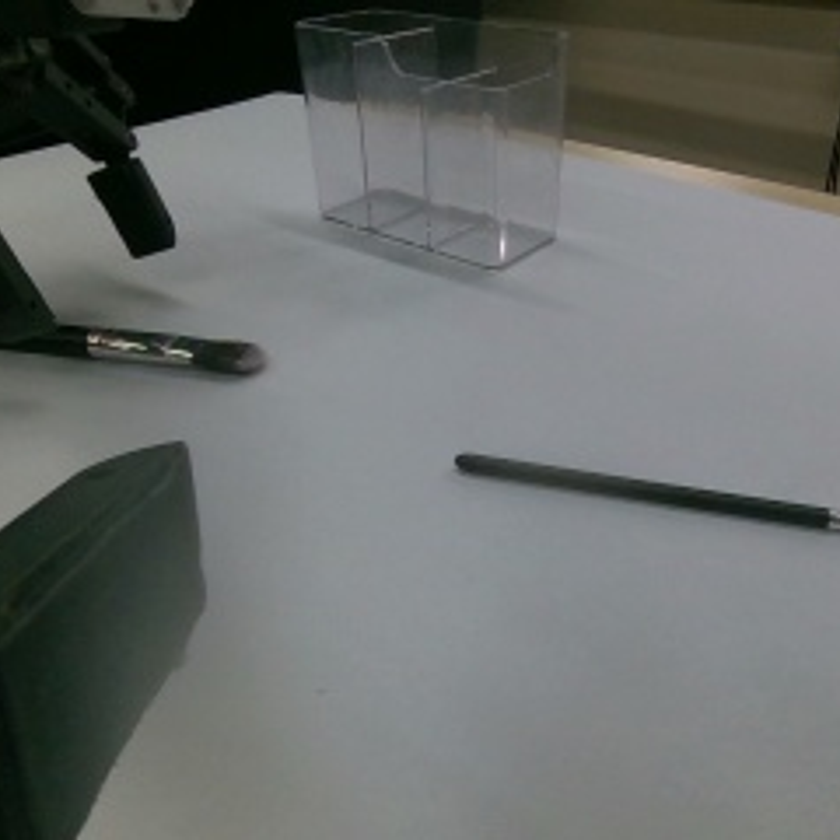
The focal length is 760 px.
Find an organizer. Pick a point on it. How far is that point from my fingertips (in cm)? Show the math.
Where the fingertips would meet: pixel (552, 463), depth ≈ 11.2 cm
Organizer: pixel (435, 92), depth ≈ 33.9 cm
Forward = object depth − fingertip depth = 33.9 − 11.2 = 22.7 cm
Right of the fingertips ≈ -3.4 cm
Down from the fingertips ≈ -15.2 cm
Straight-line distance = √(forward² + right² + down²) = √(22.7² + (-3.4)² + (-15.2)²) = 27.5 cm
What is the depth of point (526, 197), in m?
0.367
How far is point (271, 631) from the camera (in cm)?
19.6
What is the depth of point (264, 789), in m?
0.162
